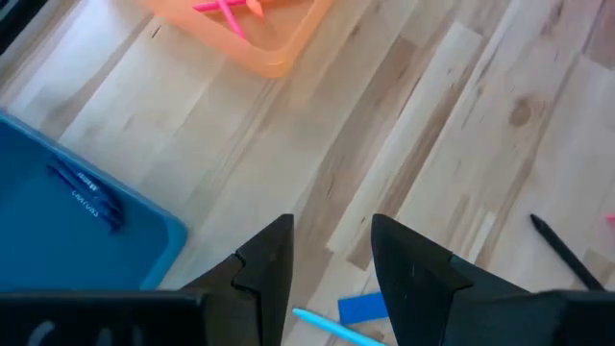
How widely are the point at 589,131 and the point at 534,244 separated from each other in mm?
141

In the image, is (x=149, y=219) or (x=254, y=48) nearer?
(x=254, y=48)

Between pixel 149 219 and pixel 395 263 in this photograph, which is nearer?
pixel 395 263

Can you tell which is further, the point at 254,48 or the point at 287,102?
the point at 287,102

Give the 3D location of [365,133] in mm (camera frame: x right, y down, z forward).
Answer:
(56, -43, 314)

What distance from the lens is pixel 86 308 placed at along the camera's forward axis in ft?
0.113

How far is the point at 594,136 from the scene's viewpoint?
32.9cm

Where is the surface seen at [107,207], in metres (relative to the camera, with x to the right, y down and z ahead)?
(-0.185, 0.028, 0.282)

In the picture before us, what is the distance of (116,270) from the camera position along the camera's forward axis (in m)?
0.278

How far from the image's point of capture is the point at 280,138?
1.009 feet

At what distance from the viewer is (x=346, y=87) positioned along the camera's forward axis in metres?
0.320

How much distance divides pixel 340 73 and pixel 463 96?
133 millimetres

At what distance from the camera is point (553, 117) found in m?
0.330

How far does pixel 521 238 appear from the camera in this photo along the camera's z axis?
307 mm

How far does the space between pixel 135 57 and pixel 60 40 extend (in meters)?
0.076

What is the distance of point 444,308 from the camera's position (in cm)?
6.2

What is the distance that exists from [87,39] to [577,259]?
0.532 m
